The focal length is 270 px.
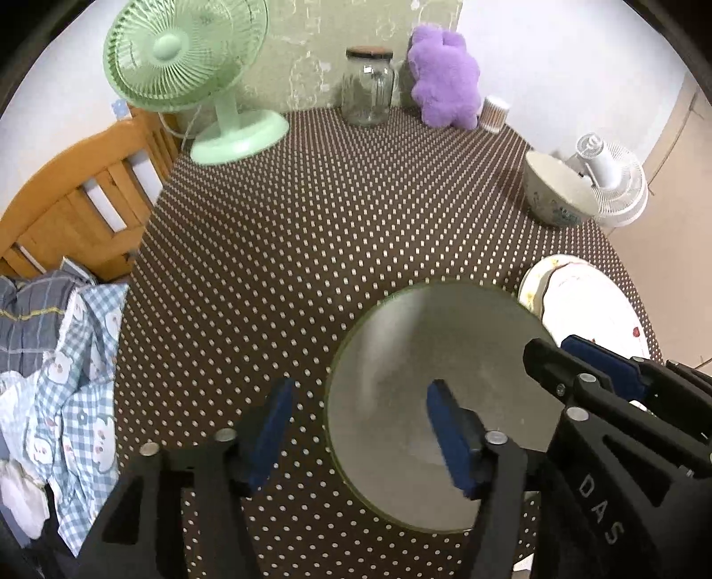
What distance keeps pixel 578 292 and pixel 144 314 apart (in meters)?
0.43

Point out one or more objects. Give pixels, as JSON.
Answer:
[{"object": "frosted grey-green glass bowl", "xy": [427, 356]}, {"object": "cream ceramic bowl", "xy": [556, 187]}, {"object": "wooden chair", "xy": [80, 205]}]

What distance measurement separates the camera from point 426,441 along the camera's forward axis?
0.450 ft

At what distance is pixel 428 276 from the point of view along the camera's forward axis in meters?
0.24

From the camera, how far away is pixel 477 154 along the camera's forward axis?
36.7 centimetres

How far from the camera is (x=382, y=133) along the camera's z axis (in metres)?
0.37

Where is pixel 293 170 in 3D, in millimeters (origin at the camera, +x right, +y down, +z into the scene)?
(-85, -181, 315)

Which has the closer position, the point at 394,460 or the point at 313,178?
the point at 394,460

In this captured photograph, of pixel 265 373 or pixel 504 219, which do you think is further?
pixel 504 219

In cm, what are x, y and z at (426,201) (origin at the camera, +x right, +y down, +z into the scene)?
(8.0, -12.7, 29.5)

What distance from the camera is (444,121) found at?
15.13 inches

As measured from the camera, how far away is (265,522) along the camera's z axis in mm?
145

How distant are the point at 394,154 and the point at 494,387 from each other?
1.098 ft

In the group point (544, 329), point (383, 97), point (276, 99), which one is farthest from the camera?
point (276, 99)

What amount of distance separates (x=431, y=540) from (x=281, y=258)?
273mm

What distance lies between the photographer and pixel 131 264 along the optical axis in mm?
593

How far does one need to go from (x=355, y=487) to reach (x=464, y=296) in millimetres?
105

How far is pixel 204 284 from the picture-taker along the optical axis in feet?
0.76
